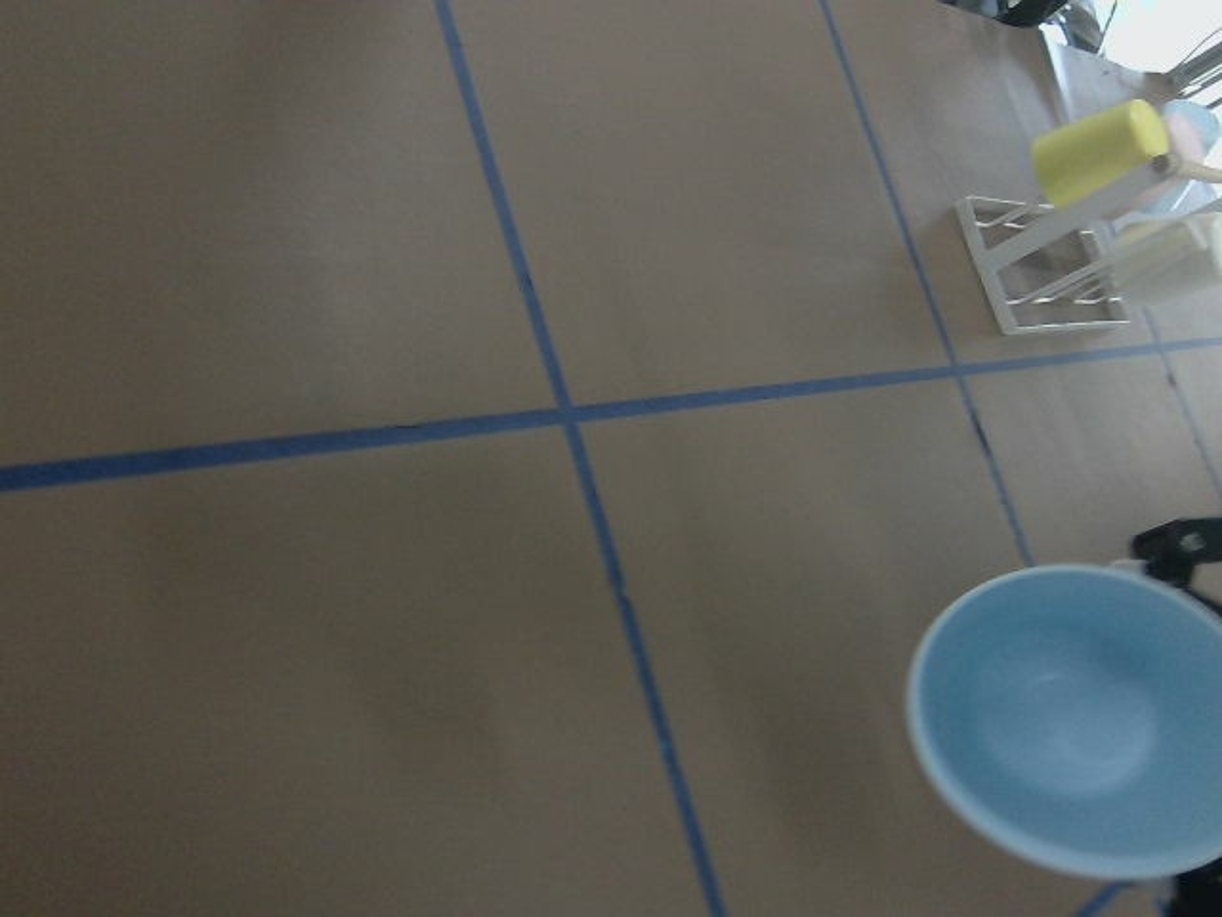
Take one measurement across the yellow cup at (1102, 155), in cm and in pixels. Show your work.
True span ≈ 5.7 cm
Edge pixels: (1084, 119), (1114, 179)
Apparent span = √((1114 - 1084)² + (179 - 119)²) = 67 px
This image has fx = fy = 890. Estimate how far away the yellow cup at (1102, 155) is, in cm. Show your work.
Distance from the camera = focal length · true span / apparent span = 890 · 5.7 / 67 = 75.7 cm
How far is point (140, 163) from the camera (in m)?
0.411
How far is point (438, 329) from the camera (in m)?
0.473
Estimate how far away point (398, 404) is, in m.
0.448
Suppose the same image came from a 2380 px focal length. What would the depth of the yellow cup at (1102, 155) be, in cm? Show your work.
Distance from the camera = focal length · true span / apparent span = 2380 · 5.7 / 67 = 202.5 cm
